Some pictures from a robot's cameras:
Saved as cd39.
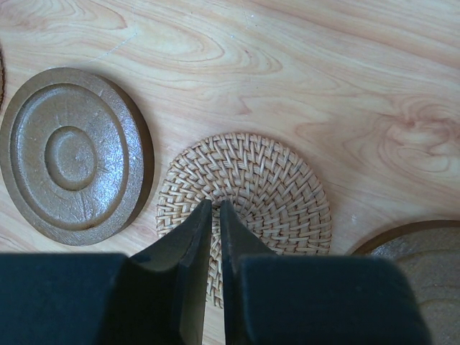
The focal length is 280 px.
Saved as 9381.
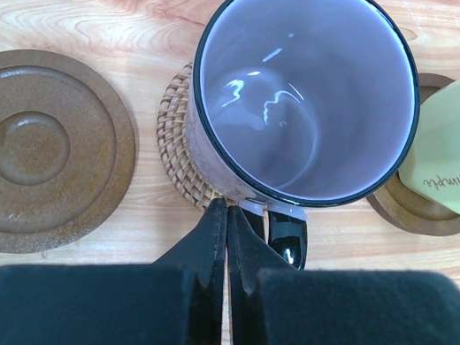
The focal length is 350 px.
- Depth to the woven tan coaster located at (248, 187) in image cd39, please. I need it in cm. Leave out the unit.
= 14.9
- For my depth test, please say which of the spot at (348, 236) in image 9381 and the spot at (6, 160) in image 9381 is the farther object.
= spot at (348, 236) in image 9381
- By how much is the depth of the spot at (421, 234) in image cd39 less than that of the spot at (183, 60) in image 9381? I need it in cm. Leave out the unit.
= 8.6
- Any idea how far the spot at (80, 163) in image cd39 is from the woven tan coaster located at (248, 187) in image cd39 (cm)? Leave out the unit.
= 10.7
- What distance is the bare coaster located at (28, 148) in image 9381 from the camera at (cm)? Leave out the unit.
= 18.5
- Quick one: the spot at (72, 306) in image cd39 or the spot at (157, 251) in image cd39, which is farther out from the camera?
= spot at (157, 251) in image cd39
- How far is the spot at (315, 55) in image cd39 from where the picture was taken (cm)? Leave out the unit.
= 13.7
